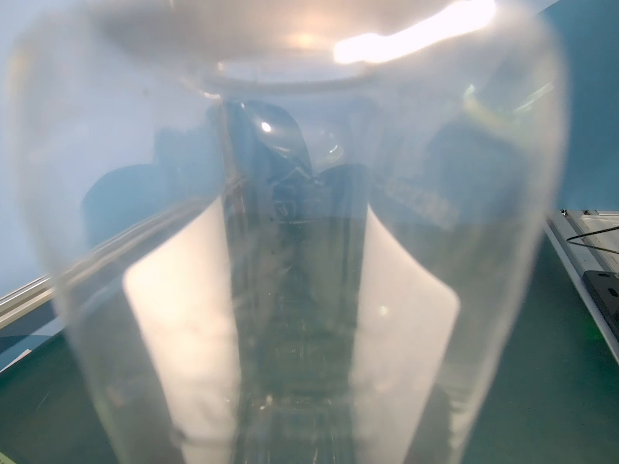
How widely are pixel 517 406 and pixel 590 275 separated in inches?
9.00

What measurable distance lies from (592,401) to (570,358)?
0.043m

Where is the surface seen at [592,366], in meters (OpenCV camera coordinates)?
(0.278, 0.124, 0.266)

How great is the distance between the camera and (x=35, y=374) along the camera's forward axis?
30.6cm

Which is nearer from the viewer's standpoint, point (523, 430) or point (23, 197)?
point (523, 430)

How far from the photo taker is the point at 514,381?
0.846 ft

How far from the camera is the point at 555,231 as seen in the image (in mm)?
467

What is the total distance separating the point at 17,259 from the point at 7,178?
112mm

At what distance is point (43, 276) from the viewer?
39.1cm

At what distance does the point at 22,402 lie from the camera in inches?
10.83

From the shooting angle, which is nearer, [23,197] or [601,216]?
[23,197]

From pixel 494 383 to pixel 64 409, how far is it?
1.515ft

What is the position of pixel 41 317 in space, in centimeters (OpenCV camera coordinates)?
(-42.9, 12.7, 38.1)

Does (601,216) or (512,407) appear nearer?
(512,407)

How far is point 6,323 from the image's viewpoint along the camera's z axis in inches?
13.13

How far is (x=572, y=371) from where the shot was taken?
0.262 meters

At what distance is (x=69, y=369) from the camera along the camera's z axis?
1.016ft
